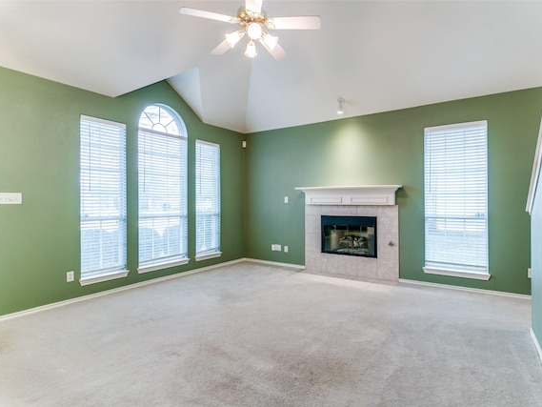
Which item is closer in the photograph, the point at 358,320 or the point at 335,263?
the point at 358,320

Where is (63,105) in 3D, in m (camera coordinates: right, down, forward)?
(-2.55, -1.21, 3.85)

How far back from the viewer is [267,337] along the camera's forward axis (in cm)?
280

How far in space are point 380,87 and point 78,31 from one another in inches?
150

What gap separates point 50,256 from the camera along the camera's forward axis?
148 inches

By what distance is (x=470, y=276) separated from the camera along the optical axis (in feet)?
13.6

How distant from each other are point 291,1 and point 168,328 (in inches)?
146

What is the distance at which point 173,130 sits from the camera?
205 inches

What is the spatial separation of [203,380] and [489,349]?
2.34 meters

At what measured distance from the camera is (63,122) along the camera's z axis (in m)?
3.84

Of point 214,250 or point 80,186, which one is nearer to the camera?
point 80,186

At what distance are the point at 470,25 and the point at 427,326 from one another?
3248 millimetres

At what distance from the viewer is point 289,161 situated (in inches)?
236

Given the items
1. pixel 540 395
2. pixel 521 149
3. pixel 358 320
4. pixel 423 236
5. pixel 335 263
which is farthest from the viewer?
pixel 335 263

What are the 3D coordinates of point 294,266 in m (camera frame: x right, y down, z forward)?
(0.47, 1.22, 5.86)

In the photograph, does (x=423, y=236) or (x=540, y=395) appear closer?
(x=540, y=395)

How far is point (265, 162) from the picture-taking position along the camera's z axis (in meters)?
6.32

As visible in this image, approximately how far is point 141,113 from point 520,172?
5.38 m

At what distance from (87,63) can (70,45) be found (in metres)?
0.29

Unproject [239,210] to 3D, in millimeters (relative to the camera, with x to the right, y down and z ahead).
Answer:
(-663, 143, 6520)

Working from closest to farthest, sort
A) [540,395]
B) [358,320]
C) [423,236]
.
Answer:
[540,395], [358,320], [423,236]

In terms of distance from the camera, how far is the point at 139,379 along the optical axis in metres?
2.18

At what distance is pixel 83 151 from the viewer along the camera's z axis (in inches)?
159
